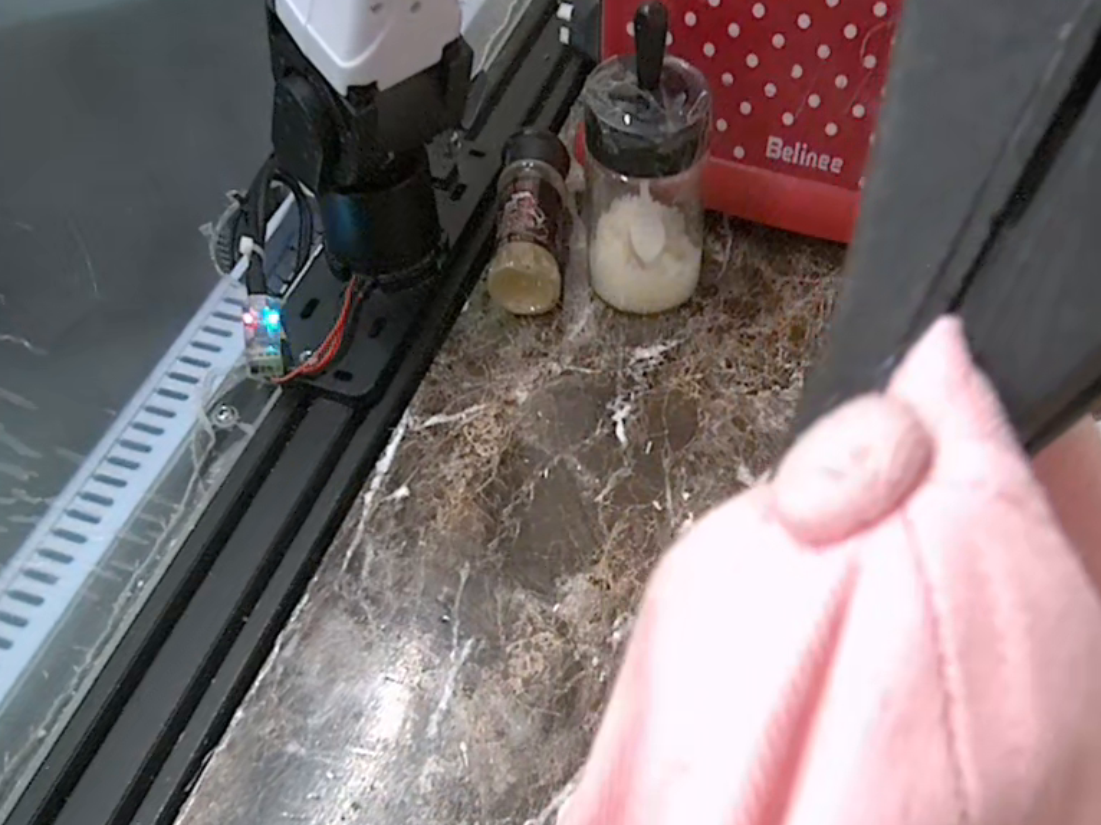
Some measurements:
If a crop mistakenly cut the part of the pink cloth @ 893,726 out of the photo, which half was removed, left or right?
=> right
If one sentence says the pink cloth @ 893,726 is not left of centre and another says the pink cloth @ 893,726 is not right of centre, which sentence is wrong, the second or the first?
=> the second
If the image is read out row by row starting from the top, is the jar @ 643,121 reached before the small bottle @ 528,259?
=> yes
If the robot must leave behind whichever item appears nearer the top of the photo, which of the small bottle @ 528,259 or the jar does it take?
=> the small bottle
